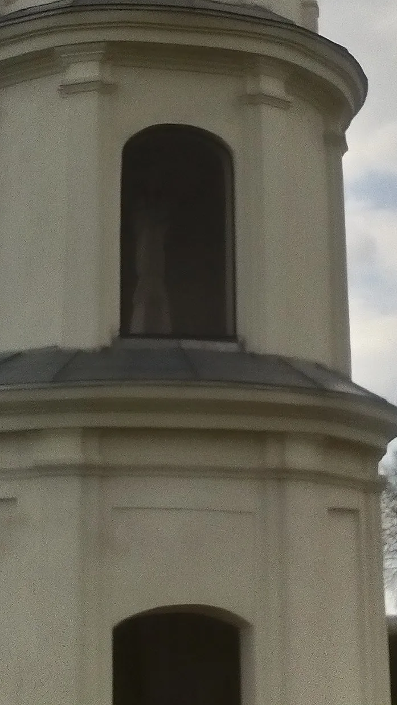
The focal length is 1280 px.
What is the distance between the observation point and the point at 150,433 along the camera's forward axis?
12782 millimetres

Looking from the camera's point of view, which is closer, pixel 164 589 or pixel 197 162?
pixel 164 589

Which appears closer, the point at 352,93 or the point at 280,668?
the point at 280,668

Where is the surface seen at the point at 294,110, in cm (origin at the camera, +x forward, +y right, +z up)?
(1493, 114, 285)

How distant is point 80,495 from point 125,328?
246 cm

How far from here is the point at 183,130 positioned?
1421 cm

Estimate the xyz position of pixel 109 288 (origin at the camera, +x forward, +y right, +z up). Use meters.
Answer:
(13.57, -0.95, 0.68)

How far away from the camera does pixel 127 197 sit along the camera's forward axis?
1499cm

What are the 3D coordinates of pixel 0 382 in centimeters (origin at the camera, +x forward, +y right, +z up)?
(1292, -200, -30)

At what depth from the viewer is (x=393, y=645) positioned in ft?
122

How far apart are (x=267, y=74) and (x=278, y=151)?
2.88ft

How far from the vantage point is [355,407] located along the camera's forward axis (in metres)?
13.5

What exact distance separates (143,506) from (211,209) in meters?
4.15

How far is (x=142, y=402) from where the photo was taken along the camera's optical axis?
1254 centimetres

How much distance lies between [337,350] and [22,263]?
12.9 ft

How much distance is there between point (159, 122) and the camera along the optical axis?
45.8ft

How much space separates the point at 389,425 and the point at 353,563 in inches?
61.4

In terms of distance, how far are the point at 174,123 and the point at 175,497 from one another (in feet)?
13.6

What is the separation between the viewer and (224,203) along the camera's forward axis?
14471 millimetres

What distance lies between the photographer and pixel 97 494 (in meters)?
12.6

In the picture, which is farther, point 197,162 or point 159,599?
point 197,162
